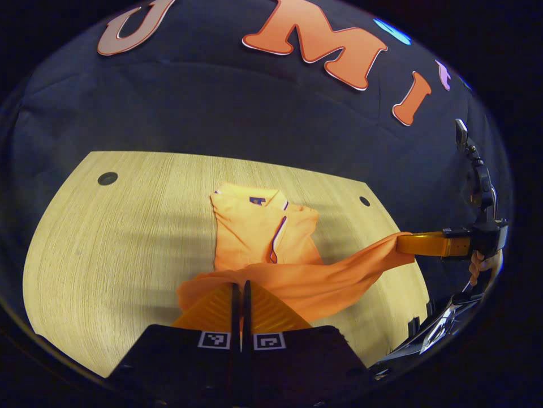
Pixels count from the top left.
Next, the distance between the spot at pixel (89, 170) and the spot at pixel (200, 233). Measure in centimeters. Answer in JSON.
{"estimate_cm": 42.2}

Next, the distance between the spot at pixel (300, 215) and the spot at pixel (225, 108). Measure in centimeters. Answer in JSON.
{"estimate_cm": 37.2}

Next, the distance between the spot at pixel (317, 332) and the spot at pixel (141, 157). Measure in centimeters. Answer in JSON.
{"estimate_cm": 59.8}

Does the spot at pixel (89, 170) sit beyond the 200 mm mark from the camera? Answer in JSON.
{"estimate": true}

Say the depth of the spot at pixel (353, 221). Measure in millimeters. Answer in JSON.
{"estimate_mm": 523}

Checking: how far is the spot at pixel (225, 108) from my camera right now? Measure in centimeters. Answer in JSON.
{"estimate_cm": 40.6}

